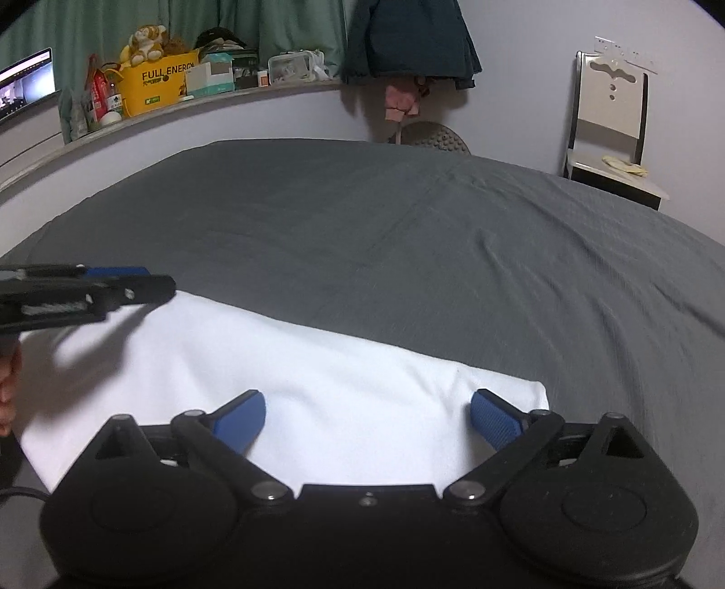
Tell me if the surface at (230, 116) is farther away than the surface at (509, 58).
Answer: No
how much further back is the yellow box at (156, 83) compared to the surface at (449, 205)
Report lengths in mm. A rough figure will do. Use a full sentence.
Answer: Compared with the surface at (449, 205), the yellow box at (156, 83) is farther from the lens by 420 millimetres.
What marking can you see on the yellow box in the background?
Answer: It has dark printed lettering that reads "FULL ENERG", with the end cut off.
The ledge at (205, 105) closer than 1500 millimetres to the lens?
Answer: Yes
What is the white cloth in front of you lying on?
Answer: A dark grey sheet
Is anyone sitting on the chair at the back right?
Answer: No, nobody is
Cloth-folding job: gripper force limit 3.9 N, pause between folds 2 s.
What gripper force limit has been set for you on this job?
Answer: 3.9 N
